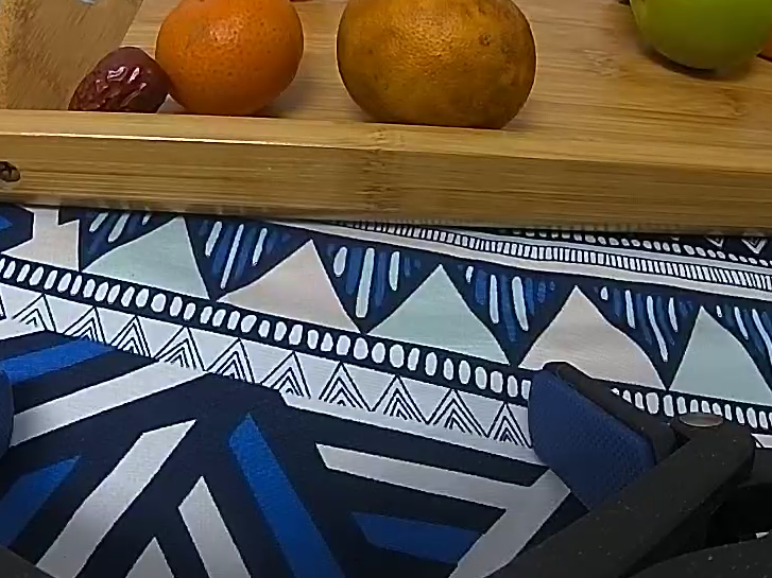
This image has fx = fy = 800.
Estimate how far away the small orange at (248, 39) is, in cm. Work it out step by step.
Actual span ≈ 3.8 cm
Opposite edges: (169, 79), (297, 15)
Span in pixels = √((297 − 169)² + (79 − 15)²) = 143 px
Depth = focal length × actual span / span in pixels = 800 × 3.8 / 143 = 21.3 cm
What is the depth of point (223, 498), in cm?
13.8
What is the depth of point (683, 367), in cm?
15.8
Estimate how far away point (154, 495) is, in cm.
13.8
